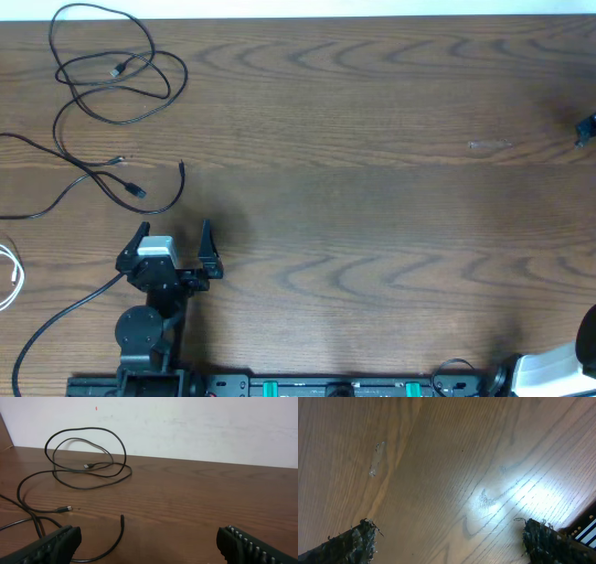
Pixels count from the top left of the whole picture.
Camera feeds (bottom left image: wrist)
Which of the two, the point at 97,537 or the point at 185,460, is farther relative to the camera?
the point at 185,460

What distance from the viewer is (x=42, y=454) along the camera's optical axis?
0.560 metres

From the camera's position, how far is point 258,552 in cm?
6.3

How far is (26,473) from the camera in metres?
0.446

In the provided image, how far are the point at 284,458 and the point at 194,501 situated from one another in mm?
501

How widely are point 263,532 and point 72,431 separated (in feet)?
2.174

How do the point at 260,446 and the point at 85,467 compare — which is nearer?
the point at 85,467

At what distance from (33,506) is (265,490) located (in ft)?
2.068

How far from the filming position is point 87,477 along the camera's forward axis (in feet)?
1.475

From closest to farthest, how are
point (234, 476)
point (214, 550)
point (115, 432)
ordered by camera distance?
point (214, 550)
point (234, 476)
point (115, 432)

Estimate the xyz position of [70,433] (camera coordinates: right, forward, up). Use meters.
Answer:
(-0.307, 0.575, 0.183)

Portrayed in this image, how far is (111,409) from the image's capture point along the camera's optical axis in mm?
529

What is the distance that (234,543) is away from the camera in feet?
0.248

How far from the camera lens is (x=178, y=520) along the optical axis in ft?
1.080

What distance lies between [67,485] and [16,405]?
1.318ft

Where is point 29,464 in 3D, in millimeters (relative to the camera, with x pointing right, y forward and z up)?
(-394, 490, 52)

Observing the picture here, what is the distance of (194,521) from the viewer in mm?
331

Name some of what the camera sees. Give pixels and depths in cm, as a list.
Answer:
- white wall (186, 425): 54.9 cm
